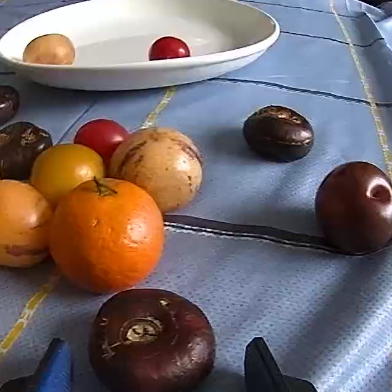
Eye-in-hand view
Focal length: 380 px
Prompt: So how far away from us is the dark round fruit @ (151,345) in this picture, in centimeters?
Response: 11.6 centimeters

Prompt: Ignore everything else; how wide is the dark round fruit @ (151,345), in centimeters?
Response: 4.0 centimeters

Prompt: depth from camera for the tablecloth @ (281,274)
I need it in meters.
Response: 0.156 meters

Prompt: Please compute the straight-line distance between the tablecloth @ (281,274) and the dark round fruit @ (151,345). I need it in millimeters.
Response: 71 millimeters

